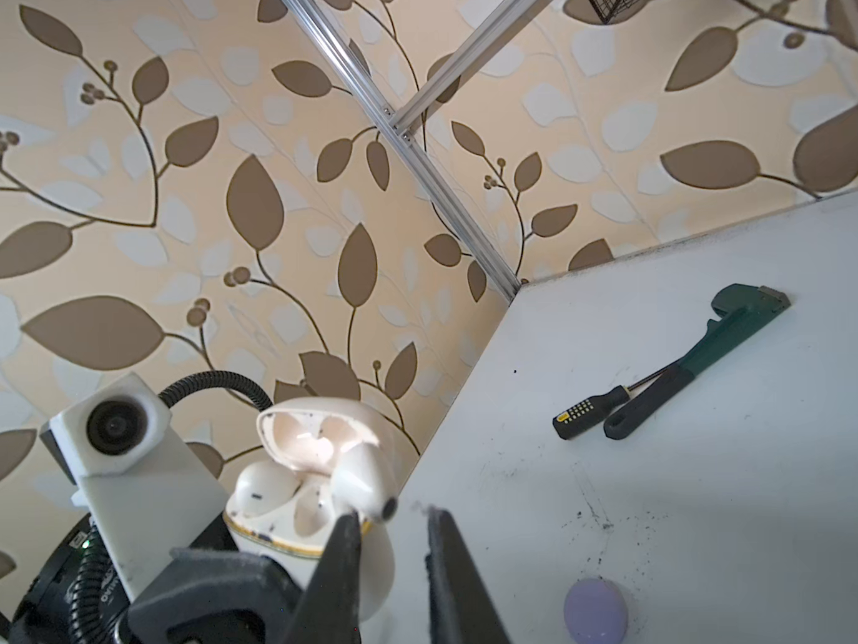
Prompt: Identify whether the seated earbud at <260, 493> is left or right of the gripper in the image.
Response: left

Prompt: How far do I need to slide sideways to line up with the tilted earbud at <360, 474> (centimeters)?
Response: left by 0.7

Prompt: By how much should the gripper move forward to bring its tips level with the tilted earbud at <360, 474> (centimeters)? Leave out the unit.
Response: 1.5

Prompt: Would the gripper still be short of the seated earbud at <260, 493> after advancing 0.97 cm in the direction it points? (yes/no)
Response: yes

